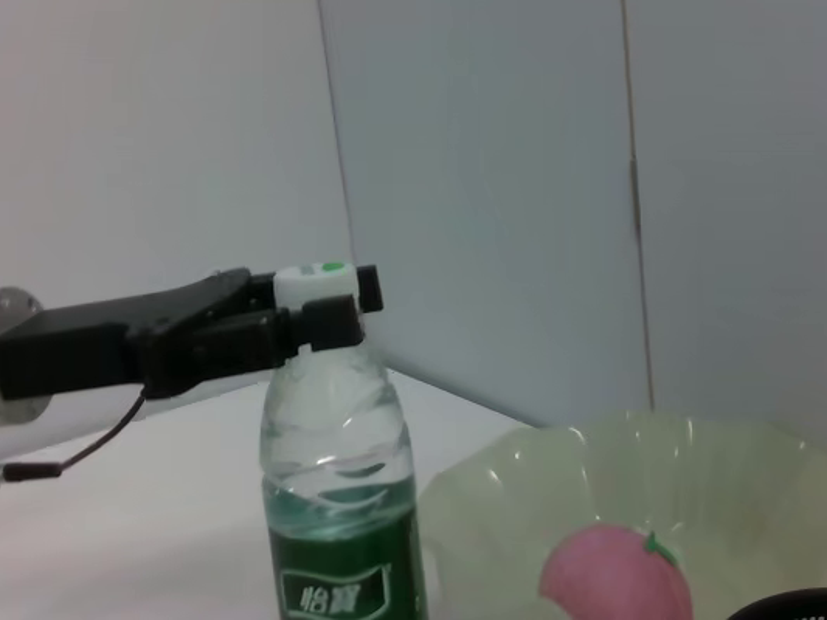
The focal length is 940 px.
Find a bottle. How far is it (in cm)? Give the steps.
Position in the image: (334, 433)
Opposite edges: (262, 491), (412, 478)
Span in pixels = sqrt((412 - 262)^2 + (491 - 478)^2) = 151 px
Physical span: about 5.8 cm
Distance from the camera = focal length * physical span / span in pixels = 940 * 5.8 / 151 = 36.1 cm
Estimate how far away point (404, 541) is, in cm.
36.4
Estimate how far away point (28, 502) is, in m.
0.675
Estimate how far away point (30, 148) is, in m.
0.749
